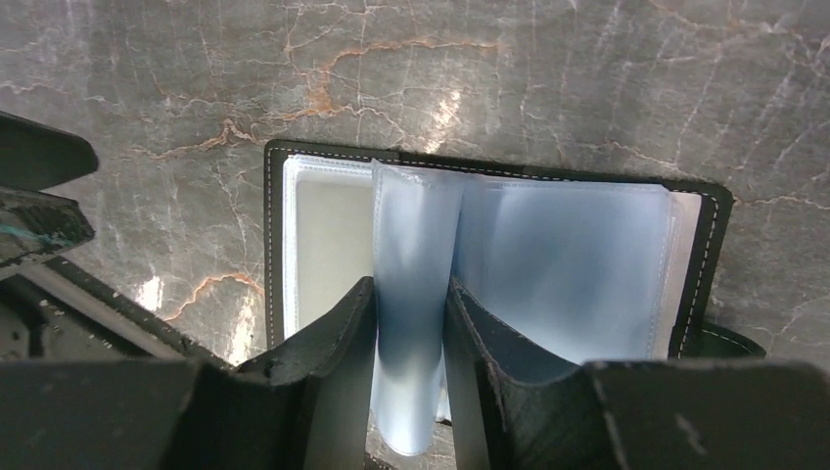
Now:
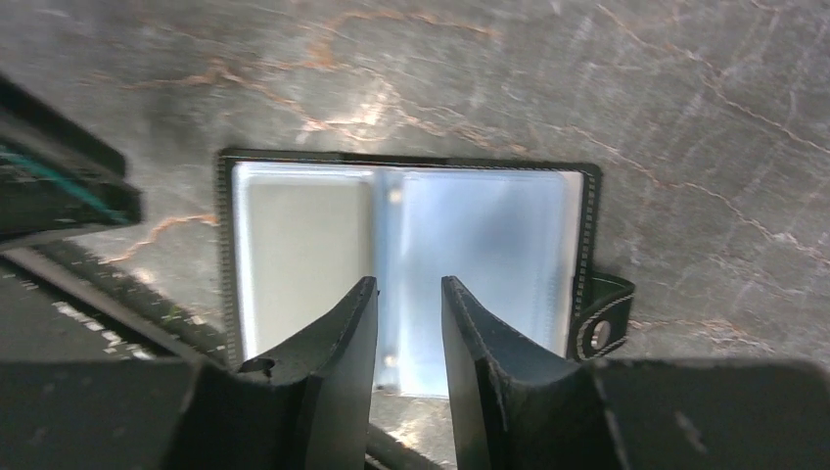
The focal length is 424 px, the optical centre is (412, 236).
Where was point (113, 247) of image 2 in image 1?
[166, 307]
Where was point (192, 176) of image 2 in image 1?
[220, 236]
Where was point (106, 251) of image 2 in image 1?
[161, 311]
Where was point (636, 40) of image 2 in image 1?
[685, 23]
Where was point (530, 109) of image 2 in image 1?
[556, 127]
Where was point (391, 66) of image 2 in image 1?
[392, 101]
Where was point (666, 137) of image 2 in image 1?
[742, 141]
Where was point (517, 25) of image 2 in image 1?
[528, 32]
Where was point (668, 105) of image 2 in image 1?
[741, 98]
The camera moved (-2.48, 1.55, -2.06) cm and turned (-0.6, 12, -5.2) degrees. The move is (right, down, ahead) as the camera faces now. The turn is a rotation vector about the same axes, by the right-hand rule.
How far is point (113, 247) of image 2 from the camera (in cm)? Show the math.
Same point in image 1: (166, 307)
Lens distortion: small
Corrected for the turn = (166, 307) rotated by (0.6, -12, 5.2) degrees = (23, 283)
Disparity in x = 23 - 113 = -90 px
Pixels from centre = 23 - 412 = -389 px
Depth = (focal length * move right - pixels from centre * move ahead) / disparity = (424 * (-2.48) - (-389) * (-2.06)) / (-90) = (-1051.52 - 801.34) / (-90) = -1852.86 / (-90) = 20.6 cm
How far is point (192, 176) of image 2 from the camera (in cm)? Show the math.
Same point in image 1: (220, 236)
Lens distortion: small
Corrected for the turn = (220, 236) rotated by (0.6, -12, 5.2) degrees = (101, 207)
Disparity in x = 101 - 192 = -91 px
Pixels from centre = 101 - 412 = -311 px
Depth = (focal length * move right - pixels from centre * move ahead) / disparity = (424 * (-2.48) - (-311) * (-2.06)) / (-91) = (-1051.52 - 640.66) / (-91) = -1692.18 / (-91) = 18.6 cm
